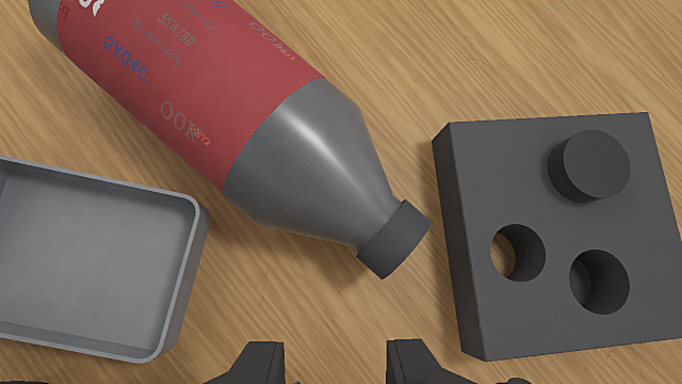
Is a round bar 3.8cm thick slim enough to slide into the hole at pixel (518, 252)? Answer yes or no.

No.

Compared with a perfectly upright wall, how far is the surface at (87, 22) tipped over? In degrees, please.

53°.

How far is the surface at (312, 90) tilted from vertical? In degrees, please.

59°.

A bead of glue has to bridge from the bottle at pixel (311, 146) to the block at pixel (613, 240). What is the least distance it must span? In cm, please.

1.8cm.

